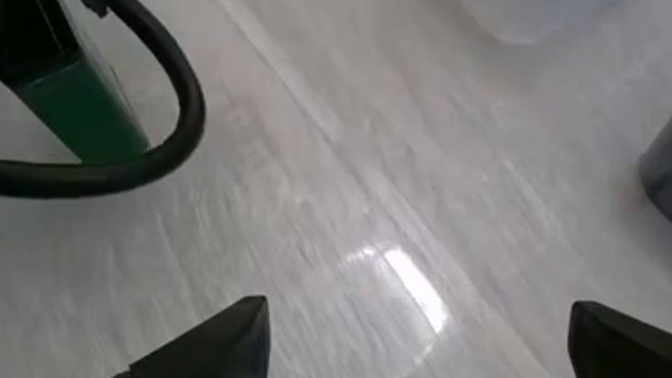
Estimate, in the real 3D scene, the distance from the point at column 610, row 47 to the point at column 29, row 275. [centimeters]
32.6cm
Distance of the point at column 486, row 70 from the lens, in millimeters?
315mm
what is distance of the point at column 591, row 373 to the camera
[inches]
3.7in
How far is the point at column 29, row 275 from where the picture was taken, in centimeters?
27.7cm
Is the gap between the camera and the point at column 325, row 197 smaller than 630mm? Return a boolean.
true
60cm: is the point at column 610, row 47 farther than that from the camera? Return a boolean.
false
